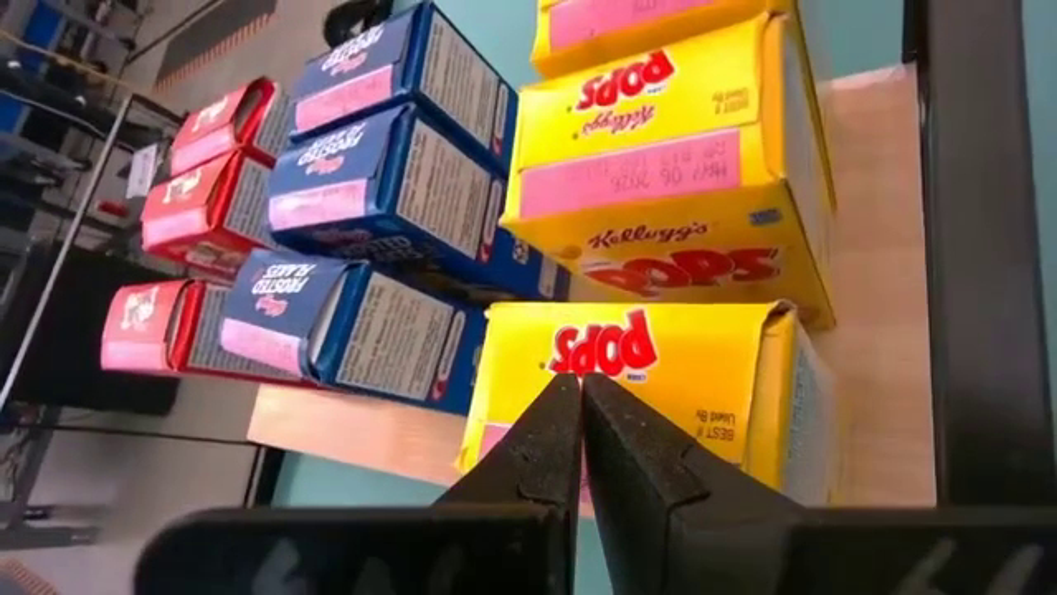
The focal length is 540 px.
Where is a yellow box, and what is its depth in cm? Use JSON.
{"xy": [717, 362], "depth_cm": 10.3}
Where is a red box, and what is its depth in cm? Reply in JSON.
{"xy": [240, 123], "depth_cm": 25.1}
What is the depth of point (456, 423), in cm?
28.4
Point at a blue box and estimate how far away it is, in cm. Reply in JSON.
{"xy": [327, 321], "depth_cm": 16.7}
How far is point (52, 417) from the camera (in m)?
2.59
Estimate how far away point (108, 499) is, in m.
2.27
